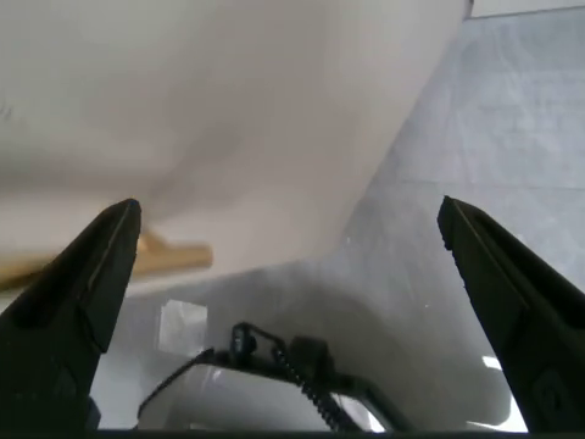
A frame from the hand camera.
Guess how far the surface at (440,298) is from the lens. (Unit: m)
0.660 m
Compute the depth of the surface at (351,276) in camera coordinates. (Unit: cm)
71.6 cm
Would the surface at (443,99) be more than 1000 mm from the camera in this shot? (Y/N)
N
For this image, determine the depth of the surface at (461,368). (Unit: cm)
64.3 cm
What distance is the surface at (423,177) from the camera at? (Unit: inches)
27.6 in
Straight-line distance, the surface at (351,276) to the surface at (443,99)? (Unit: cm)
34.6 cm
